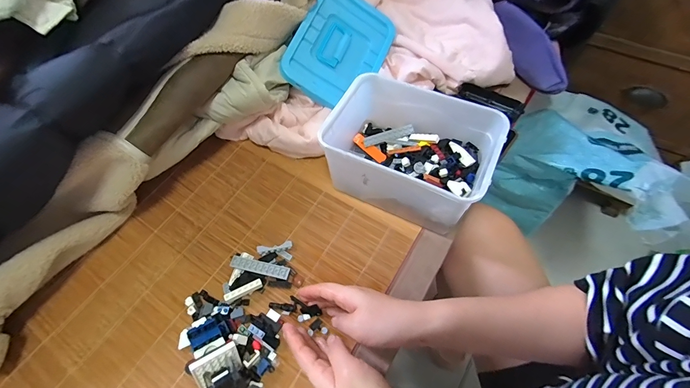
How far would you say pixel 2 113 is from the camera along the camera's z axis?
328 millimetres

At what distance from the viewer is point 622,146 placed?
21.67 inches

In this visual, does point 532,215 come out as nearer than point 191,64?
No

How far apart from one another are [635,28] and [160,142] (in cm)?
79.5

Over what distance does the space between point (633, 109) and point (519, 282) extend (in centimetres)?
51.1

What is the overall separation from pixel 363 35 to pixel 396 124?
0.184 metres

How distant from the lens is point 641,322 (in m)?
0.269

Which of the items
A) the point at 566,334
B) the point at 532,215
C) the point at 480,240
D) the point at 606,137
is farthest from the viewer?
the point at 532,215

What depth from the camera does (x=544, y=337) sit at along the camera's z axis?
12.94 inches

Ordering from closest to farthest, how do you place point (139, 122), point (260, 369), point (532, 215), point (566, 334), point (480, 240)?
point (566, 334) < point (260, 369) < point (139, 122) < point (480, 240) < point (532, 215)

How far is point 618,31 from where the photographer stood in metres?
0.584

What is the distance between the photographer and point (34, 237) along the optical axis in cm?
42.0

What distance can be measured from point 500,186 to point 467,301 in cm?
38.2

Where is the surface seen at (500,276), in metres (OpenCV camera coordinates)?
(0.217, 0.115, 0.455)

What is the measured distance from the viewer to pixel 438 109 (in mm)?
455

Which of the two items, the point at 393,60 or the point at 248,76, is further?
the point at 393,60

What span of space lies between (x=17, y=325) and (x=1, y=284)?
0.084 metres

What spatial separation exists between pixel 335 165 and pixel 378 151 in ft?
0.286

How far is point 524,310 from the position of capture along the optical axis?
1.080 feet

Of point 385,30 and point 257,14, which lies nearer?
point 257,14

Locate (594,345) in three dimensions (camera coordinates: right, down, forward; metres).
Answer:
(0.233, 0.141, 0.305)

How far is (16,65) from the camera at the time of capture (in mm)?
386

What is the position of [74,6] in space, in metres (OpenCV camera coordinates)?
(-0.333, -0.231, 0.403)
